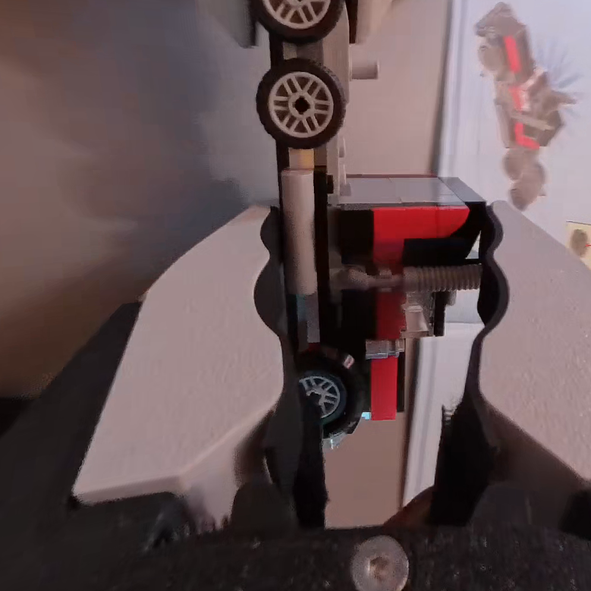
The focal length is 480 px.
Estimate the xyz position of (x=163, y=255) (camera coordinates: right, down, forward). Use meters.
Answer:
(-0.040, -0.015, 0.166)

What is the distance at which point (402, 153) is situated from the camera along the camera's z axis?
0.610 ft

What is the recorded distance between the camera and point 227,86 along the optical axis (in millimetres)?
163

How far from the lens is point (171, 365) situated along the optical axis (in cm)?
8.5

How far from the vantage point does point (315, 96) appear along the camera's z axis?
106 mm

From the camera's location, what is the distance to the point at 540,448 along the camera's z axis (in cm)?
6.4

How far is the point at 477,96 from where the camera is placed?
19.1 centimetres

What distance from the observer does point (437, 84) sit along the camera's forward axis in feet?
0.610

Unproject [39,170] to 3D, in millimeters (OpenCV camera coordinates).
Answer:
(-71, -38, 152)

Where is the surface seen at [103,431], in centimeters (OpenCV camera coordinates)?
(-2.5, 1.8, 7.7)

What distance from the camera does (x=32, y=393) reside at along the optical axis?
16.1 cm

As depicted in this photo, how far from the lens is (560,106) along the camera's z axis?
207 mm
